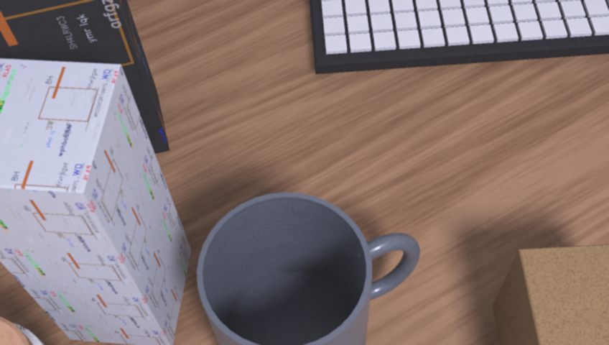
More than 30 cm between the camera and the surface at (325, 233)? Yes or no?
=> yes
How far off is the mug at (294, 273) from whoever took this picture?
=> 49.2 cm
What's farther from the viewpoint: the surface at (342, 26) or the surface at (27, 57)?
=> the surface at (342, 26)
Depth comparison between the surface at (372, 13) and the surface at (72, 232): which is farther?
=> the surface at (372, 13)
